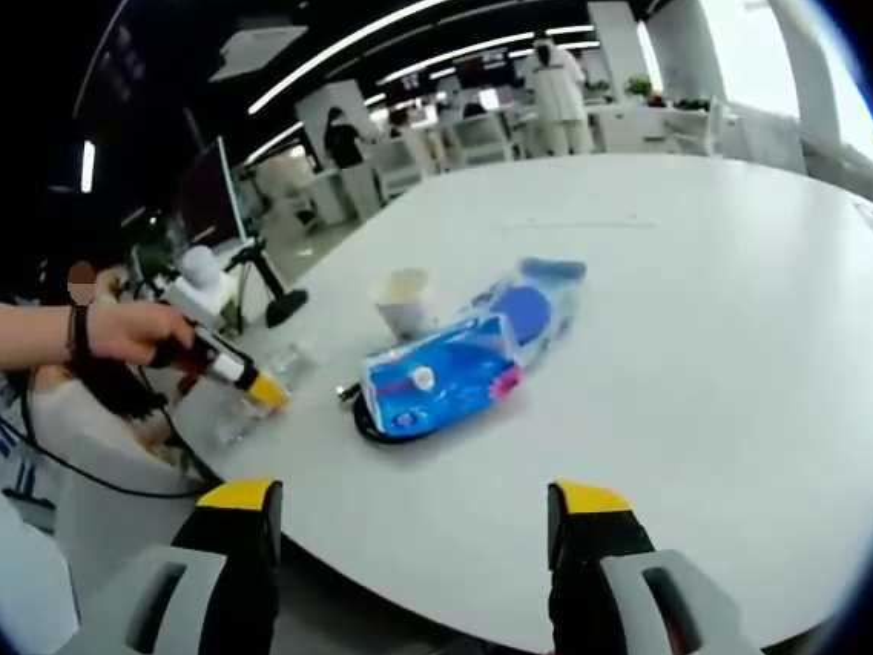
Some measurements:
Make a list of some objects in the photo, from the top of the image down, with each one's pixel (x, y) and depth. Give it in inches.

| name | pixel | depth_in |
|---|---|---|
| black monitor | [493, 68] | 90.8 |
| black monitor | [418, 85] | 107.2 |
| white chair | [477, 140] | 94.8 |
| white chair | [398, 171] | 104.0 |
| black monitor | [207, 206] | 23.7 |
| blue plastic package | [537, 298] | 13.8 |
| white paper cup | [402, 301] | 14.1 |
| blue plastic package | [413, 390] | 10.9 |

